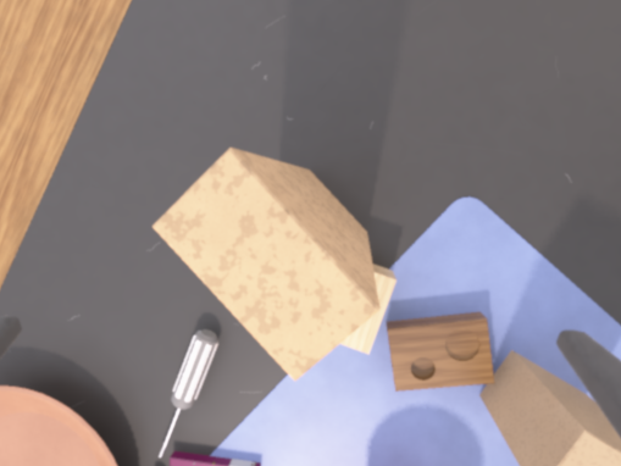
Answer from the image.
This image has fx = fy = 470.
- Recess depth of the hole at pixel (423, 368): 7 millimeters
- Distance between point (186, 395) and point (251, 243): 274 millimeters
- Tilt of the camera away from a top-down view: 8°
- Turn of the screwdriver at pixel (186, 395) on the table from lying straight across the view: 68°
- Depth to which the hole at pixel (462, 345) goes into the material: 3 millimeters
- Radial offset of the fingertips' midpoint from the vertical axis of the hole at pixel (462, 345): 123 millimeters
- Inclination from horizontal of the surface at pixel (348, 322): 1°
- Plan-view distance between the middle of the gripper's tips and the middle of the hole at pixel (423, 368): 122 millimeters
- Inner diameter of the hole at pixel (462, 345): 24 millimeters
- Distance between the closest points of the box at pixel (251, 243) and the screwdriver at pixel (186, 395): 109 millimeters
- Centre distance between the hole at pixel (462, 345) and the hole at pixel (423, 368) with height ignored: 33 millimeters
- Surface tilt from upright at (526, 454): 0°
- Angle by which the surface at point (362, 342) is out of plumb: 90°
